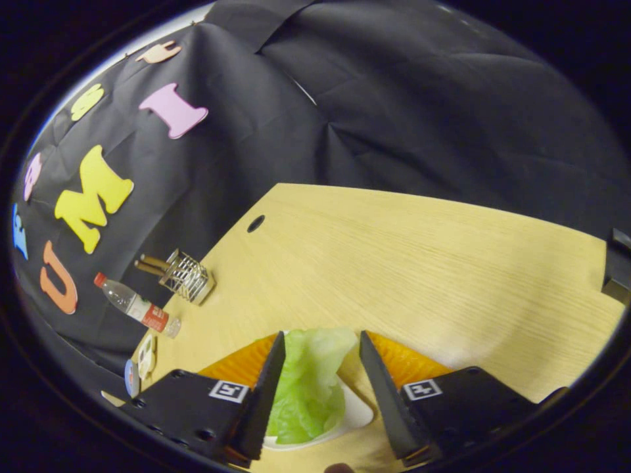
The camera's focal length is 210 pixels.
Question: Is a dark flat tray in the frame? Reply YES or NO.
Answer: NO

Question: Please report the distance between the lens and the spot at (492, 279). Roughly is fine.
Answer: 12 cm

